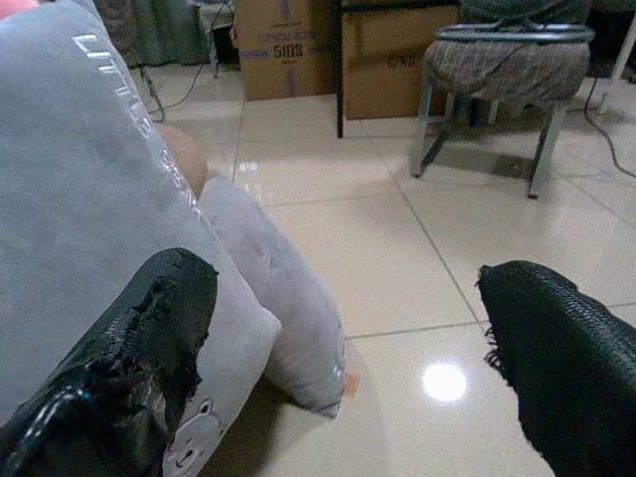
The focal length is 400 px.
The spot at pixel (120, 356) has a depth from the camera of 2.4 inches.
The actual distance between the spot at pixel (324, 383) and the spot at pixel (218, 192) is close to 13.3 inches.
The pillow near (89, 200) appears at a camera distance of 10.3 inches.
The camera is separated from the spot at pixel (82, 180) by 10.3 inches.
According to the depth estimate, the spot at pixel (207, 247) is 13.7 inches from the camera.
